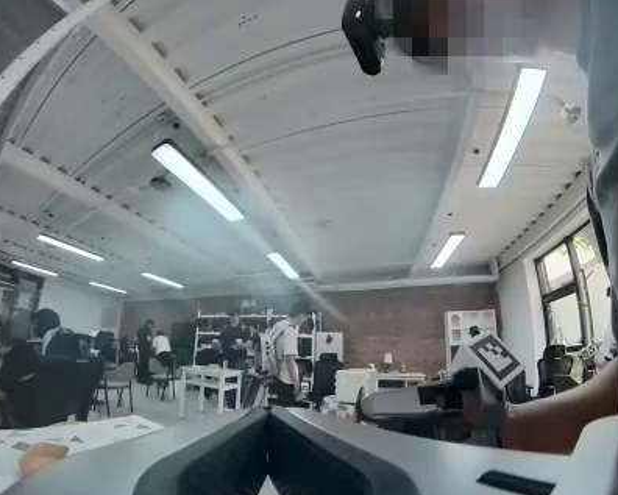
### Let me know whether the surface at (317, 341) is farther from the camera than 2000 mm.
yep

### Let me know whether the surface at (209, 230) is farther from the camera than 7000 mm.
nope

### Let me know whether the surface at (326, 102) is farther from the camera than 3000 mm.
nope

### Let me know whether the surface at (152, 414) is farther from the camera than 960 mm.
yep

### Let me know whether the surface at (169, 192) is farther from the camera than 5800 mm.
nope

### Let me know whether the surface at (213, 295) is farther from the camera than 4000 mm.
yep

